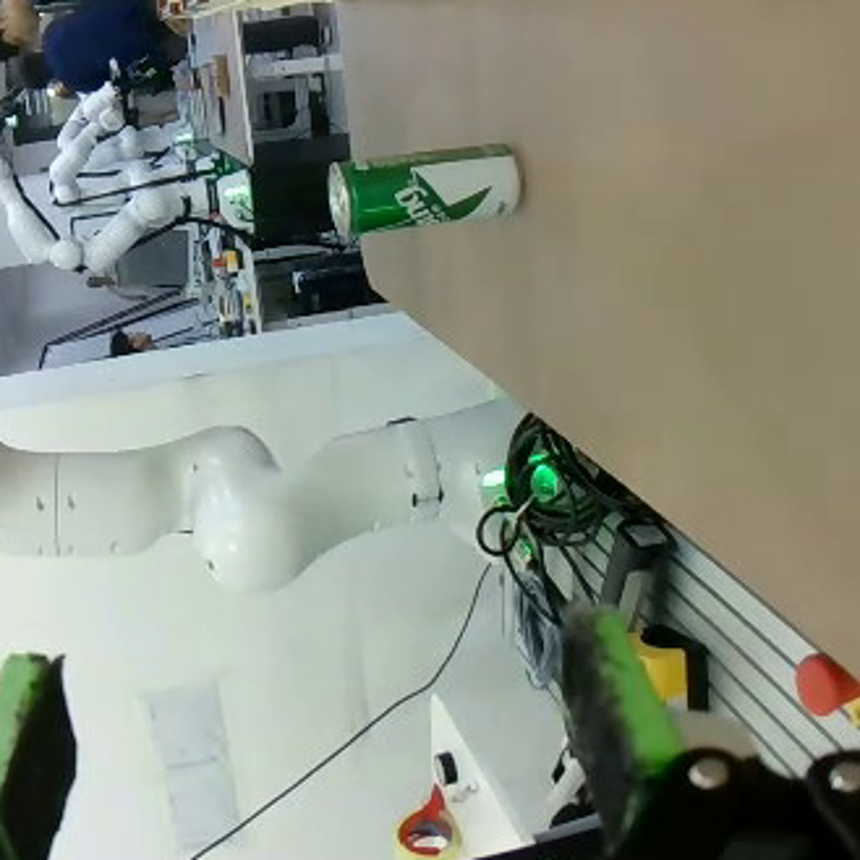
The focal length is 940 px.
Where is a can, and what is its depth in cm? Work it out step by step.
Pixel: (450, 186)
Endpoints: (329, 201), (518, 178)
Span in the image = sqrt((518 - 329)**2 + (201 - 178)**2) = 190 px
Physical span ~ 13.7 cm
Depth = focal length * physical span / span in the image = 940 * 13.7 / 190 = 67.8 cm
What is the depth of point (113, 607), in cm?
205.5
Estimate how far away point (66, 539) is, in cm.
93.7
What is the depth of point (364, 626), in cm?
223.3
